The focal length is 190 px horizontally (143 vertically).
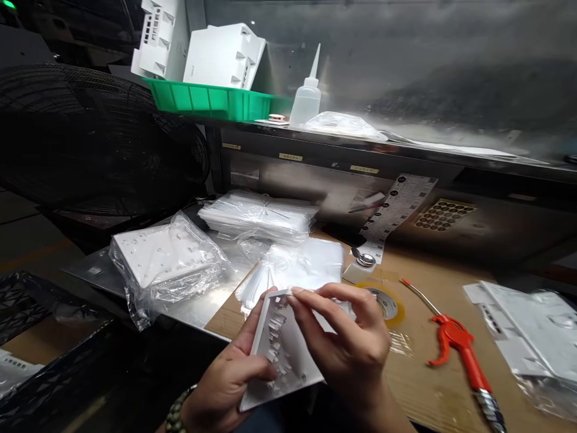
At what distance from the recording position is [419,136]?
451 mm

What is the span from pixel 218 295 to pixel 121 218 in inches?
38.21

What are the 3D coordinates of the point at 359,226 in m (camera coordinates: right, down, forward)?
(0.251, 0.047, 0.665)

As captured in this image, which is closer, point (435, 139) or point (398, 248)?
point (435, 139)

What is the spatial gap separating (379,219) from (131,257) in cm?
68.6

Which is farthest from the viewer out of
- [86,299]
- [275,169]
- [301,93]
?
[275,169]

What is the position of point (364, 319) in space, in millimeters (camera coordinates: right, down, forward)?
(67, 121, 164)

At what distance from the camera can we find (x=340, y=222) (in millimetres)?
665

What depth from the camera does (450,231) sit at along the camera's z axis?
1.921 feet

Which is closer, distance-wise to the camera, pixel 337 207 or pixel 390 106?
pixel 390 106

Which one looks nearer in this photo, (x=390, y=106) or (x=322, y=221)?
(x=390, y=106)

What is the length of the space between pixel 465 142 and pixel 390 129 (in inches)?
6.59

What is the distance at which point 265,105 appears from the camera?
18.95 inches

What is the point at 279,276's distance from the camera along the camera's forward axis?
46.2 cm

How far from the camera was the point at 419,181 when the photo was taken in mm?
510

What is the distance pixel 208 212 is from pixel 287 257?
292 mm

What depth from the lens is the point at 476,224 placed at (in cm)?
56.1

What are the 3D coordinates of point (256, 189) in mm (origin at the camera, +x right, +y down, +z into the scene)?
(-121, -131, 708)

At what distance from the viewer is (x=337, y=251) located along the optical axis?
577 mm

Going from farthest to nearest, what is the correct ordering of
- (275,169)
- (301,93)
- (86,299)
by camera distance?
(275,169) → (86,299) → (301,93)

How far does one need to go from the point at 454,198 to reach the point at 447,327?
44.6 centimetres

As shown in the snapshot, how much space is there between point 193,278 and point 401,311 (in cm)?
44.4

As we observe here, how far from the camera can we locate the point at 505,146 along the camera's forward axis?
1.340 feet
